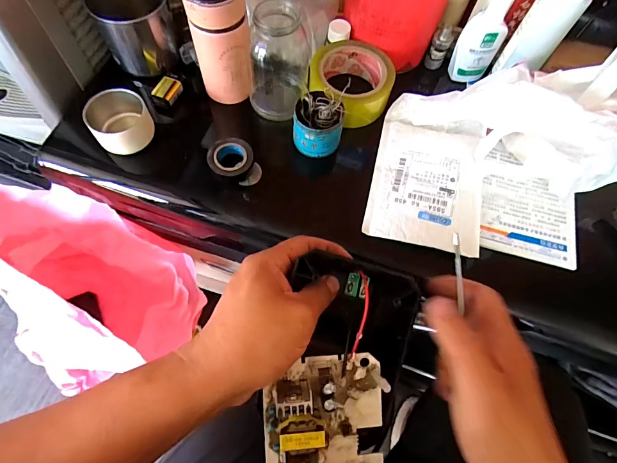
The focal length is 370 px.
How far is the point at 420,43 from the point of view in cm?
50.2

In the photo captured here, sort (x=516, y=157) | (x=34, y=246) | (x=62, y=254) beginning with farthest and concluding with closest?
(x=62, y=254) → (x=34, y=246) → (x=516, y=157)

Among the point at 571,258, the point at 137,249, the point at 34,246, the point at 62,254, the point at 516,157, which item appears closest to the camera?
the point at 571,258

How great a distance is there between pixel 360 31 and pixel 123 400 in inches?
18.86

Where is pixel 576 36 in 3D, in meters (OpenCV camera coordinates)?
(0.343, -0.249, 0.479)

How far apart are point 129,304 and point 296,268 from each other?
2.129ft

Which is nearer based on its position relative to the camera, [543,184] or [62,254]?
[543,184]

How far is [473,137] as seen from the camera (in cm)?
46.5

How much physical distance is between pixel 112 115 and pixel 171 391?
14.43 inches

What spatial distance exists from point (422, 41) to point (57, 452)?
0.557 metres

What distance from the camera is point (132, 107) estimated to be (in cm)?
44.5

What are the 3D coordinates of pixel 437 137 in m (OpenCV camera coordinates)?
(0.160, -0.117, 0.466)

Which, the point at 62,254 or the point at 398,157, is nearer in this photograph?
the point at 398,157

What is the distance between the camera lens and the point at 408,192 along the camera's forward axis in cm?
43.3

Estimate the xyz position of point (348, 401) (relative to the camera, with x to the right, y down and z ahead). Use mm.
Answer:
(28, 119, 263)

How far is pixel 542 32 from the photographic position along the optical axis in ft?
1.435

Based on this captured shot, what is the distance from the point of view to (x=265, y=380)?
0.226 meters

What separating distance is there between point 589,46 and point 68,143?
681 millimetres

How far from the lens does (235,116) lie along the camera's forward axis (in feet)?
1.711

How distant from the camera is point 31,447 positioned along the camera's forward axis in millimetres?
193

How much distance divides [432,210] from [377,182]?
7.1cm

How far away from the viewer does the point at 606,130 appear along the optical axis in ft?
1.096

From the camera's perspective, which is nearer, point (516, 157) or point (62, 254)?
point (516, 157)
